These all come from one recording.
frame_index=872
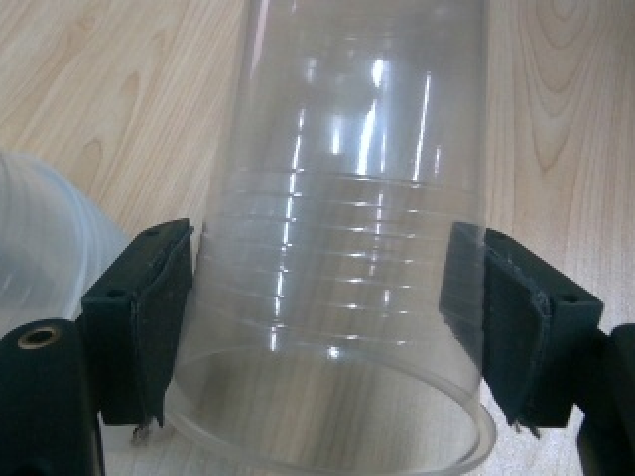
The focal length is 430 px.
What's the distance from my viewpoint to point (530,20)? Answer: approximately 0.237 meters
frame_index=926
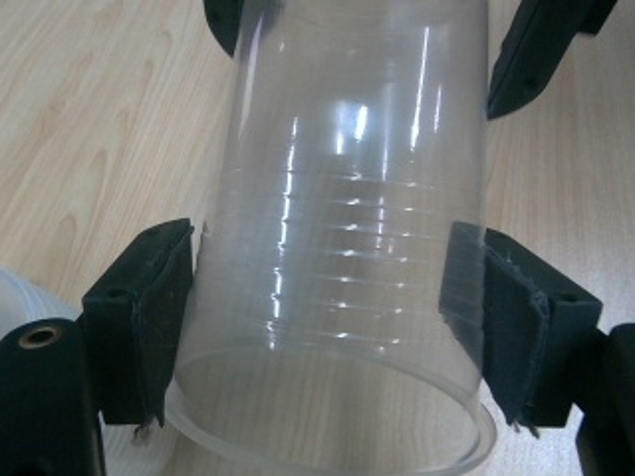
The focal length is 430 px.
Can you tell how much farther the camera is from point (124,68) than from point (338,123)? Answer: approximately 0.231 meters
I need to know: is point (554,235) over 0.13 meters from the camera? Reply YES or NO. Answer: YES
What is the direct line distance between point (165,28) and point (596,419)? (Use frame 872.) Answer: approximately 0.285 meters
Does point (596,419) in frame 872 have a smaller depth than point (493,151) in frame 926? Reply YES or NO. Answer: YES
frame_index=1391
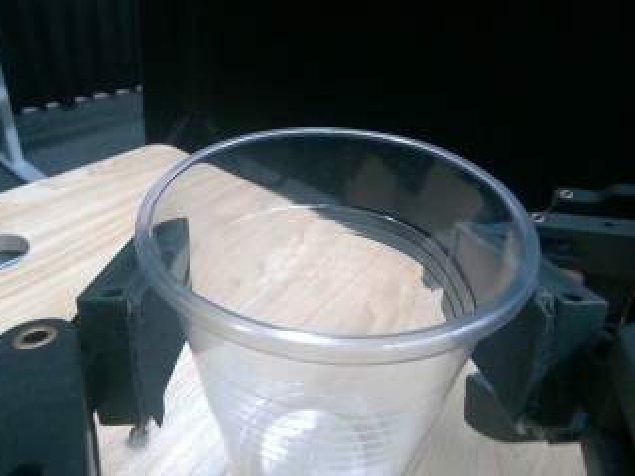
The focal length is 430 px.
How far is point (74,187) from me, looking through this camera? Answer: approximately 0.423 meters
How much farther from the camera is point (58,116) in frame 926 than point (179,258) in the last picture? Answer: 0.198 meters
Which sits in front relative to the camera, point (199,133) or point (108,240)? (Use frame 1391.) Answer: point (108,240)
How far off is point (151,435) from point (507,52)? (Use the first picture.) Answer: approximately 0.243 meters
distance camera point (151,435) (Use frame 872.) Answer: approximately 0.158 meters
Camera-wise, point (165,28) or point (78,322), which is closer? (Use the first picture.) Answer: point (78,322)
